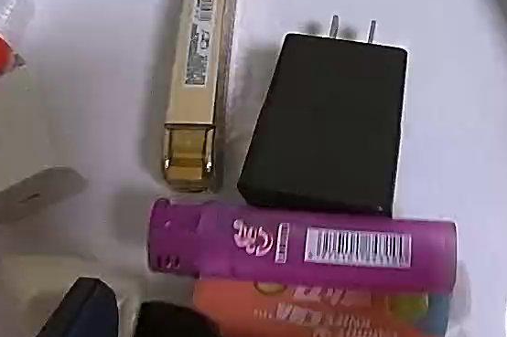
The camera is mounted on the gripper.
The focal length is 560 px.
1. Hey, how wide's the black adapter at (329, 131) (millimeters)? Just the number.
38
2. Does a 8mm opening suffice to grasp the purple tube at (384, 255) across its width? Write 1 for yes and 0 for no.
0
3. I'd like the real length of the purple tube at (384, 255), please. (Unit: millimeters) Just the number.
78
